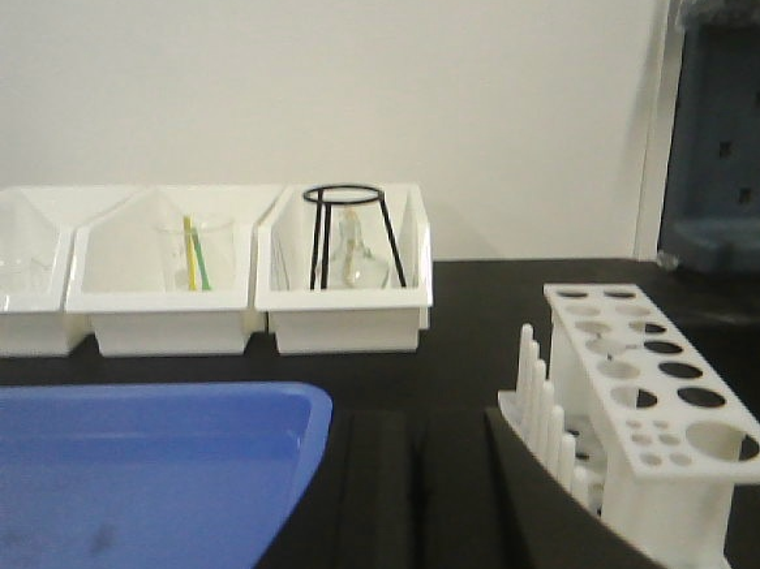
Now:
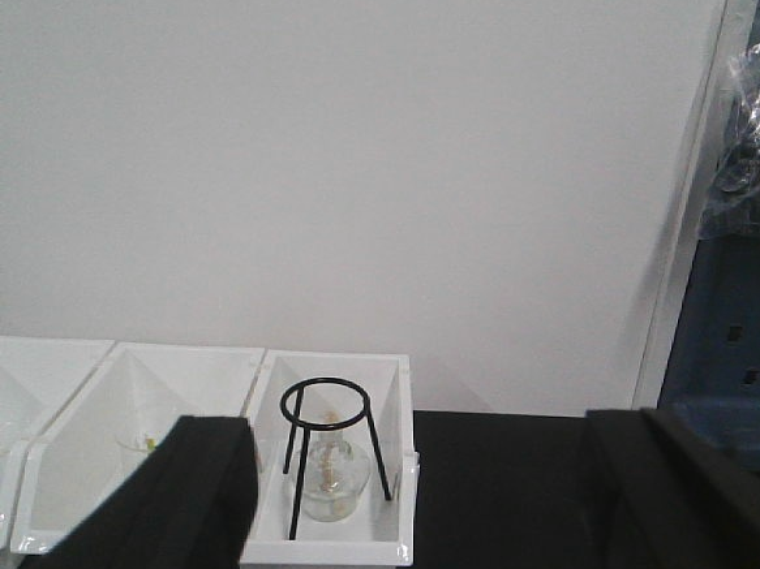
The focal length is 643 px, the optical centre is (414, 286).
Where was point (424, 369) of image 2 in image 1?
[435, 214]
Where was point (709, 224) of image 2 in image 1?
[688, 15]
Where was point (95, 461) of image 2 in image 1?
[135, 269]
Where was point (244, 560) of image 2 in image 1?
[276, 308]
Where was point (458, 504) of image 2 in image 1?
[473, 304]
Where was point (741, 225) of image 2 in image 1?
[717, 15]
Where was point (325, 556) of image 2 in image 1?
[351, 300]
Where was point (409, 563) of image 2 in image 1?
[429, 302]
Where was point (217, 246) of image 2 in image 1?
[234, 97]
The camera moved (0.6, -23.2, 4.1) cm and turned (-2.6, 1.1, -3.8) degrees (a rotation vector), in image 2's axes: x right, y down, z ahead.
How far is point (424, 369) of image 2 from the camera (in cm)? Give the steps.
Match in image 1: (435, 214)
Lens distortion: small
With the camera's turn undone = (435, 214) rotated by (2.6, -1.1, 3.8) degrees = (428, 186)
Disparity in y = 186 - 369 = -183 px
Pixels from centre = 186 - 286 = -100 px
Depth = (focal length · move down - pixels from centre · move ahead) / disparity = (643 · (-23.2) - (-100) · 4.1) / (-183) = (-14917.6 - (-410)) / (-183) = -14507.6 / (-183) = 79.3 cm
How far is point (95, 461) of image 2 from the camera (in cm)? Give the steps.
Match in image 1: (135, 269)
Lens distortion: small
With the camera's turn undone = (135, 269) rotated by (2.6, -1.1, 3.8) degrees = (122, 220)
Disparity in y = 220 - 461 = -241 px
Pixels from centre = 220 - 286 = -66 px
Depth = (focal length · move down - pixels from centre · move ahead) / disparity = (643 · (-23.2) - (-66) · 4.1) / (-241) = (-14917.6 - (-270.6)) / (-241) = -14647 / (-241) = 60.8 cm
